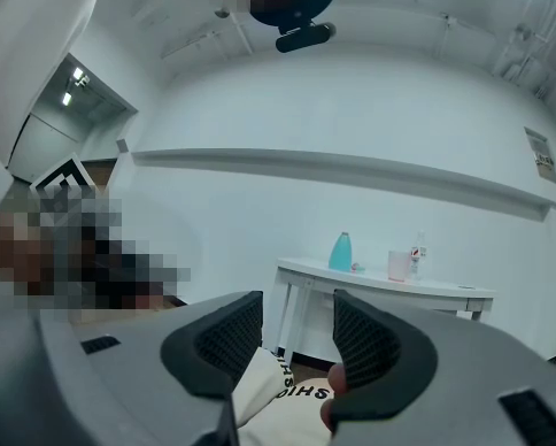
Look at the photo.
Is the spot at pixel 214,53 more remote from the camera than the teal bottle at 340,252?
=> Yes
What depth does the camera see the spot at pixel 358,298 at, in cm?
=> Around 9.2 cm
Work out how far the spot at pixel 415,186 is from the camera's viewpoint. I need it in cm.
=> Around 100.5 cm
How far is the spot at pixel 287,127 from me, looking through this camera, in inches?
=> Around 49.8 in
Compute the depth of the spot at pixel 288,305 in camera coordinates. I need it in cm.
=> Around 114.2 cm
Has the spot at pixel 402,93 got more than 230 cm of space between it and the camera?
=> No
